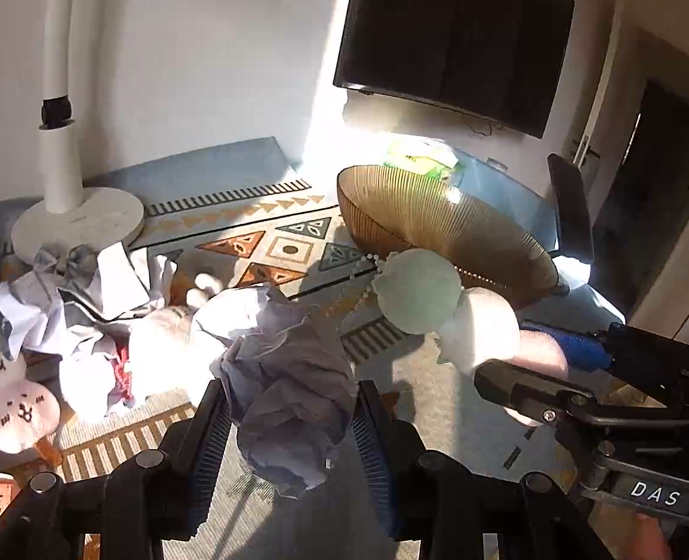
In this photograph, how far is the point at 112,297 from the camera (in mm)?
184

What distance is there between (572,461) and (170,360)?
0.329 m

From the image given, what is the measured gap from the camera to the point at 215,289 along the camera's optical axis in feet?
0.725

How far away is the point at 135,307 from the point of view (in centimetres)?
18.9

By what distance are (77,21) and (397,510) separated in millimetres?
496

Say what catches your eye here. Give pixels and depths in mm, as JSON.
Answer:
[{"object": "white plush", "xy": [168, 345], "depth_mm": 168}, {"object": "crumpled grey paper ball", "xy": [293, 393], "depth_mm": 96}, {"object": "dark monitor", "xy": [454, 5], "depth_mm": 487}]

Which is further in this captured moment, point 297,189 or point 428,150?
point 428,150

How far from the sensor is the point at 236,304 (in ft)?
0.410

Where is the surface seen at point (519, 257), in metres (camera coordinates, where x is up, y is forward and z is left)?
(0.029, 0.427, -0.223)

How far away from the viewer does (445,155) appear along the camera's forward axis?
2.097 feet

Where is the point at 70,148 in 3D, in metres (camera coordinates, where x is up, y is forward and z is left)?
(0.143, 0.285, 0.278)

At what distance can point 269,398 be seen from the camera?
0.310 feet

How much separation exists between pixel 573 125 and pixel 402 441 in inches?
83.05

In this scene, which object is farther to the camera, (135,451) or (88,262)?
(88,262)

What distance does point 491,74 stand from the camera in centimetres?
67.7

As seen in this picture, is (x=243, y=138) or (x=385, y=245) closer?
(x=385, y=245)

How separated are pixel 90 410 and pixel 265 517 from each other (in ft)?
0.382

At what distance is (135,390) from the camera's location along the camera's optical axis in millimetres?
178
